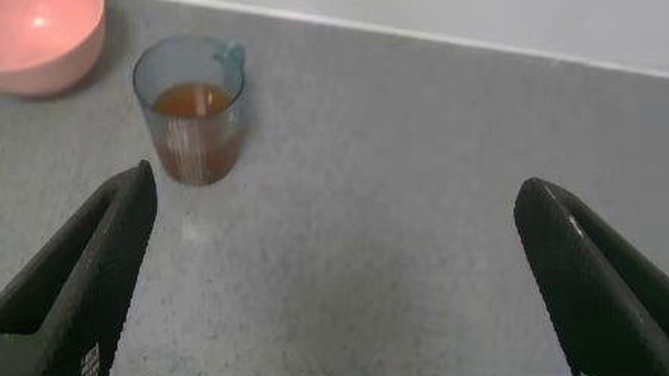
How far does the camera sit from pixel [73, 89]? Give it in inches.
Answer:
~18.9 in.
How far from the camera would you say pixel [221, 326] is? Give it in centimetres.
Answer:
~38.5 cm.
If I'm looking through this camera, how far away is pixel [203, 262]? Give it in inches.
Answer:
~16.1 in.
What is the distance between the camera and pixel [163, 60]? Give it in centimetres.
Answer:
~39.5 cm.
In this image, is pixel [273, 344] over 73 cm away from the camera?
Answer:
Nope.
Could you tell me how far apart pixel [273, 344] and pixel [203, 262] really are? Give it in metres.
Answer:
~0.091 m.
